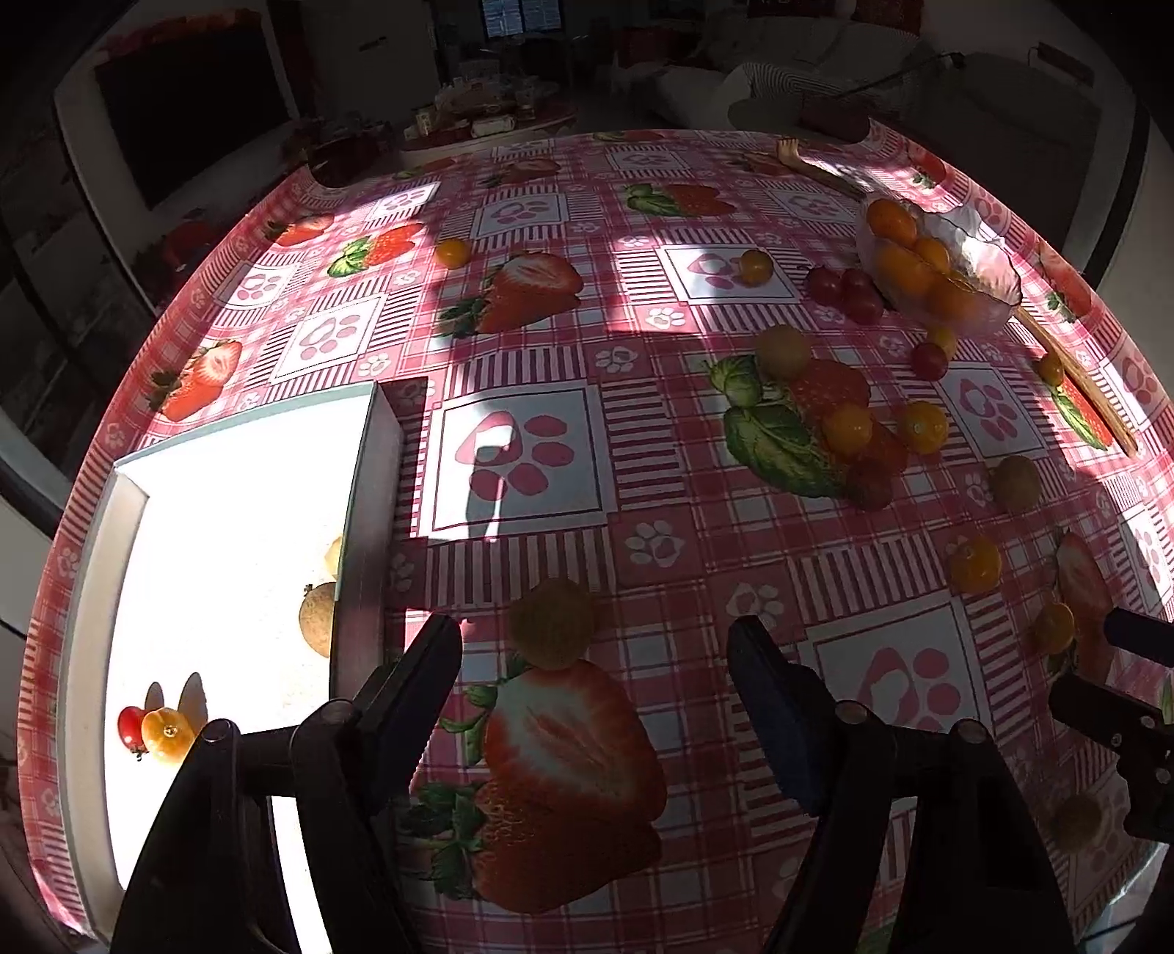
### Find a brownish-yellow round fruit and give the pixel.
(552,624)

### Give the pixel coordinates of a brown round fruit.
(316,618)

